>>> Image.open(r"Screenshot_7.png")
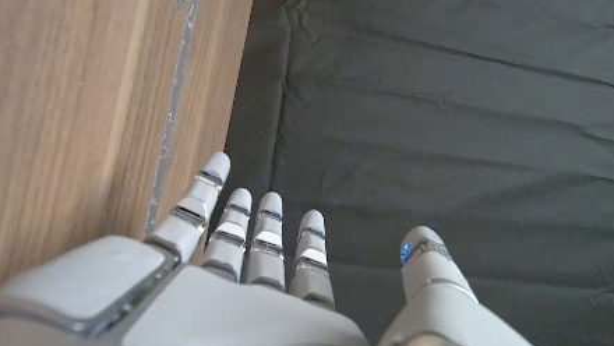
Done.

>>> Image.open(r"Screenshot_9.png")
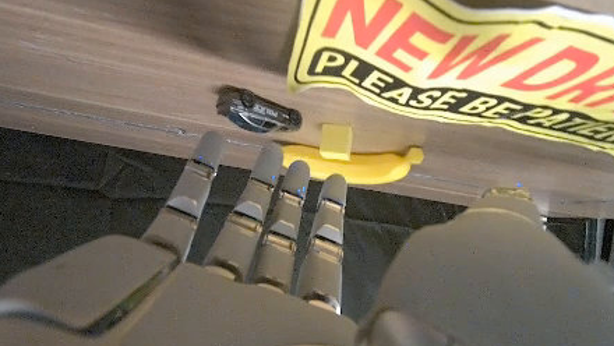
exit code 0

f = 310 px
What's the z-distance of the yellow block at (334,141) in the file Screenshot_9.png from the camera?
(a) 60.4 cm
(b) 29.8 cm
b

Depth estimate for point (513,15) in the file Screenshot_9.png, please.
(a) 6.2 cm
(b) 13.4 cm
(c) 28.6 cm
b

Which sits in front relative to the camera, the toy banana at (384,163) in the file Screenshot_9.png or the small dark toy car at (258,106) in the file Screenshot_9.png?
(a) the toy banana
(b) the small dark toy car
b

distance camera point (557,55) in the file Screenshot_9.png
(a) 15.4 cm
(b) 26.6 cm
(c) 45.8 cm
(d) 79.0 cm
a

